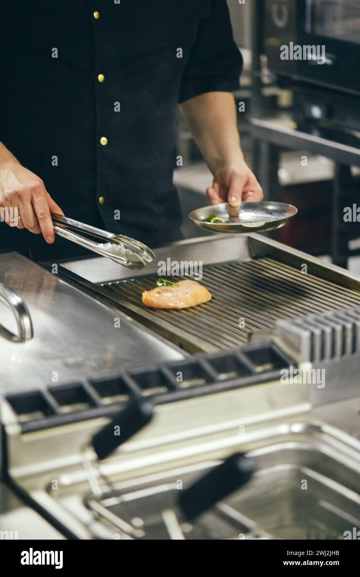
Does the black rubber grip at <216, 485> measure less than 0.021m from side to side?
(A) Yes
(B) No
(B) No
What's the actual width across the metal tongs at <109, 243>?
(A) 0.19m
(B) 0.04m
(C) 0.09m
(B) 0.04m
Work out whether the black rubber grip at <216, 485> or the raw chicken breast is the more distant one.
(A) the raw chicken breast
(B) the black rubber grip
(A) the raw chicken breast
